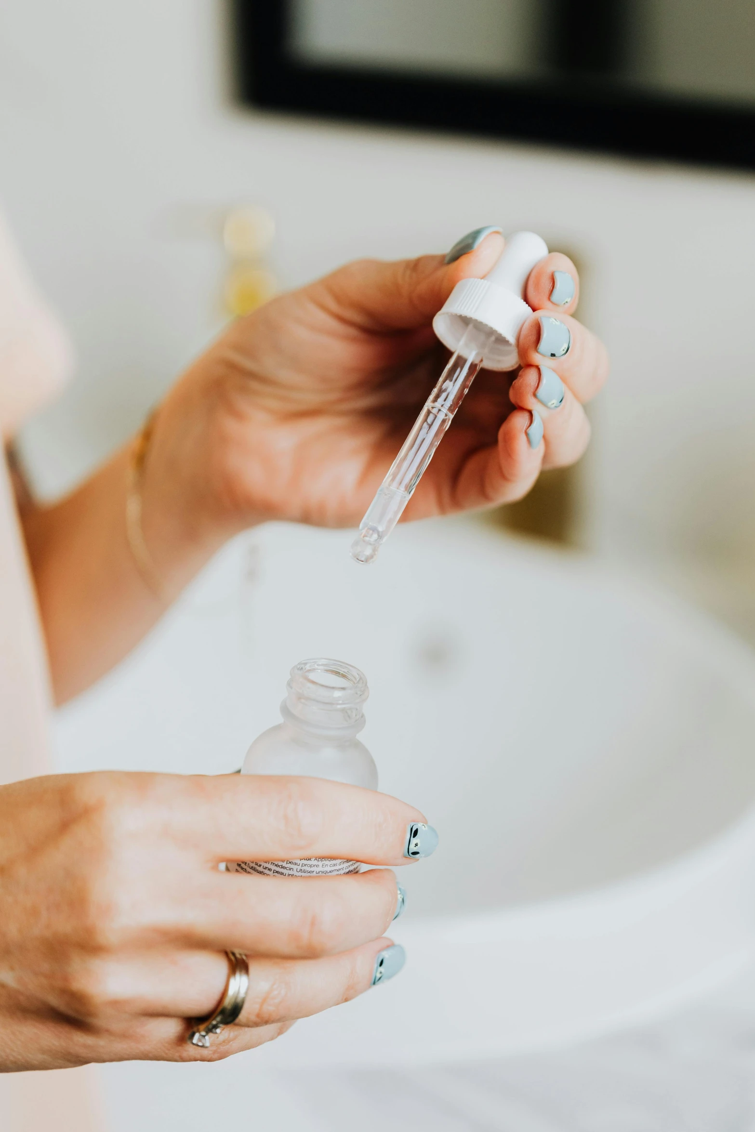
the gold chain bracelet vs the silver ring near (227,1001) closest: the silver ring
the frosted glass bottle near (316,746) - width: 3 centimeters
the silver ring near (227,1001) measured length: 2 centimeters
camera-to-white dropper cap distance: 39 centimeters
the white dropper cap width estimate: 2 centimeters
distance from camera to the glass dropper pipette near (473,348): 41 centimeters
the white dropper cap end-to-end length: 3 centimeters
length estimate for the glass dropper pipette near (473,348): 9 centimeters
